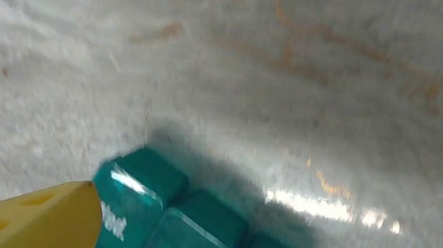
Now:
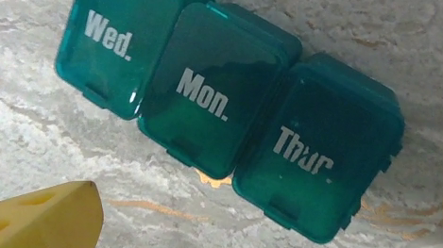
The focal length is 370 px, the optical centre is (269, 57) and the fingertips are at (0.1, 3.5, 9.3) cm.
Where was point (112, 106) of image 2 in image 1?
out of view
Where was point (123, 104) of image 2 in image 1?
out of view
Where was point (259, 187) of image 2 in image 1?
out of view
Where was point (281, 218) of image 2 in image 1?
out of view
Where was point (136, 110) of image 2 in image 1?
out of view
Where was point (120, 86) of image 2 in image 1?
out of view
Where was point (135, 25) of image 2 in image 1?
[130, 214]
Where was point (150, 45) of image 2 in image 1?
[139, 230]
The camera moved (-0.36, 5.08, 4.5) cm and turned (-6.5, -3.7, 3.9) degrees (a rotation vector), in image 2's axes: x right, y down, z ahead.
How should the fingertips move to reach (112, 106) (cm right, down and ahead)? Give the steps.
In image 1: out of view, so can't triangulate
Depth by eye ≈ 9.8 cm
Right of the camera = (x − centre x) × depth ÷ focal length = (112 − 269) × 9.8 ÷ 370 = -4.2 cm
Down from the camera = (y − centre y) × depth ÷ focal length = (106 − 57) × 9.8 ÷ 370 = 1.3 cm
Offset = (right, down, depth) − fingertips = (-4.2, 1.3, 9.8) − (0.1, 3.5, 9.3) = (-4.3, -2.2, 0.5) cm
Between the fingers? no
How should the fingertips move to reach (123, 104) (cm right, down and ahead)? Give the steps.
In image 1: out of view, so can't triangulate
Depth by eye ≈ 9.7 cm
Right of the camera = (x − centre x) × depth ÷ focal length = (123 − 269) × 9.7 ÷ 370 = -3.8 cm
Down from the camera = (y − centre y) × depth ÷ focal length = (104 − 57) × 9.7 ÷ 370 = 1.2 cm
Offset = (right, down, depth) − fingertips = (-3.8, 1.2, 9.7) − (0.1, 3.5, 9.3) = (-3.9, -2.3, 0.4) cm
Between the fingers? no
